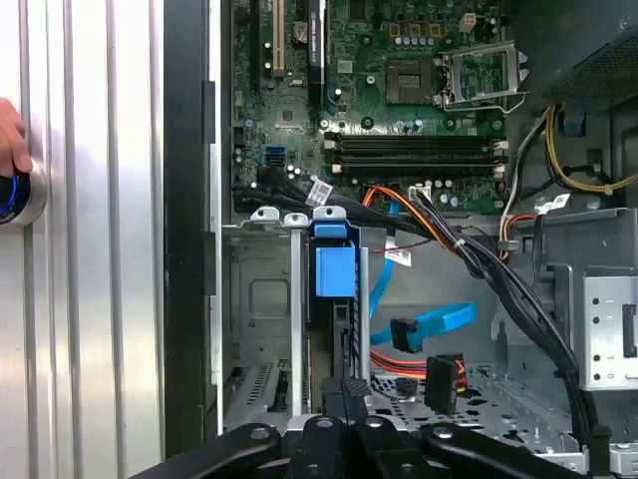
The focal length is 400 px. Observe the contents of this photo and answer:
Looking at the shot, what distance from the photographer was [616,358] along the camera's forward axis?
0.686ft

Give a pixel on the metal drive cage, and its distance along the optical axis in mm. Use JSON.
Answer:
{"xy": [261, 300], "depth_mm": 363}

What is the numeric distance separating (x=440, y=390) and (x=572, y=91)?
0.897ft

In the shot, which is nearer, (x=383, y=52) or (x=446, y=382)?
(x=446, y=382)

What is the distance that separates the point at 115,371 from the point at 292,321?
9.55 inches

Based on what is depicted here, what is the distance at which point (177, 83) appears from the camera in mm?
192

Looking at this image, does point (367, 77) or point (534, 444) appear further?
point (367, 77)

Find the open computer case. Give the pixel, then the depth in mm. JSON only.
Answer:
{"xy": [190, 250], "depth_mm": 192}

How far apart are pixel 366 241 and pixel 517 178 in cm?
16.4

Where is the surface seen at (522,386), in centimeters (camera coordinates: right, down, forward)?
(17.3, 12.0, 32.9)

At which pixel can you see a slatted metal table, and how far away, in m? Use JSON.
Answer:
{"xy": [91, 300], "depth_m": 0.363}

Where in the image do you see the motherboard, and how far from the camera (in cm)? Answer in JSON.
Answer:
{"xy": [399, 90], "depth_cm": 35.3}

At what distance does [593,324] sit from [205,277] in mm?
205

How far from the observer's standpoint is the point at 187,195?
19.2 centimetres

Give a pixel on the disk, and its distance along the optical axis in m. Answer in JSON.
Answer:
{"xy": [334, 289], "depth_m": 0.209}

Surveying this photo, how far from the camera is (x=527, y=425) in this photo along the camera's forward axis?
0.840ft

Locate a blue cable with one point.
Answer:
[429,323]

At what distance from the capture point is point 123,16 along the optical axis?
36.9cm

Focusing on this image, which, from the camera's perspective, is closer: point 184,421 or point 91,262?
point 184,421

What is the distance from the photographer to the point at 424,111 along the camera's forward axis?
0.355m

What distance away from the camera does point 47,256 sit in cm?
36.3

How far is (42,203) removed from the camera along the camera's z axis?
1.176ft

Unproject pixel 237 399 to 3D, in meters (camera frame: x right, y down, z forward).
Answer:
(-0.053, 0.104, 0.263)
